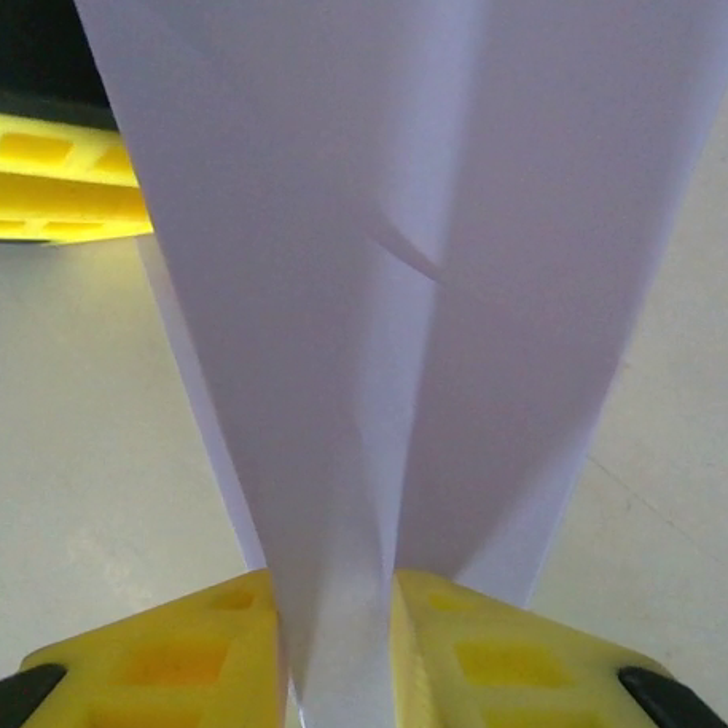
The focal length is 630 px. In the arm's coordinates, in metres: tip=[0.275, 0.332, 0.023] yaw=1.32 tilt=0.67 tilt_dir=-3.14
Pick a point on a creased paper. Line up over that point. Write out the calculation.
Creased paper: pixel (430, 185)
Spot straight below the gripper: (350, 592)
Gap right in the image: about 0.015 m
Gap up in the image: about 0.068 m
Image right, in the arm's axes = (cos(yaw), sin(yaw)) = (cos(1.32), sin(1.32)) = (0.248, 0.969)
Image up, in the arm's axes = (-sin(yaw), cos(yaw)) = (-0.969, 0.248)
Move = gap right * image right + gap up * image up = 0.015 * (0.248, 0.969) + 0.068 * (-0.969, 0.248) = (-0.062, 0.031) m
Goal = tip + move = (0.275, 0.332) + (-0.062, 0.031) = (0.213, 0.363) m
Distance to move = sqrt((-0.062)^2 + 0.031^2) = 0.069 m
Already lined up (within 0.02 m)? 0.069 >= 0.02, so no
